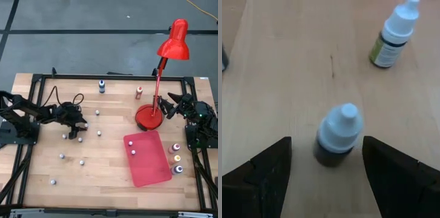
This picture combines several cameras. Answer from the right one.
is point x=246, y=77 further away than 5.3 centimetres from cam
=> yep
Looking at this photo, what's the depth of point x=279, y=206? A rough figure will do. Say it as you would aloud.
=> eight centimetres
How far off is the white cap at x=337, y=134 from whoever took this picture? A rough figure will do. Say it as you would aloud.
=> eight centimetres
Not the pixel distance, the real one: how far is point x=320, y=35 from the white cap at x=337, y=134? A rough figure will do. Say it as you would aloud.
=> ten centimetres
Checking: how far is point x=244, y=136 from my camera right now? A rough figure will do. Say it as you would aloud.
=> eleven centimetres
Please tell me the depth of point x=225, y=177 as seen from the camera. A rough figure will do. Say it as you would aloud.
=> six centimetres
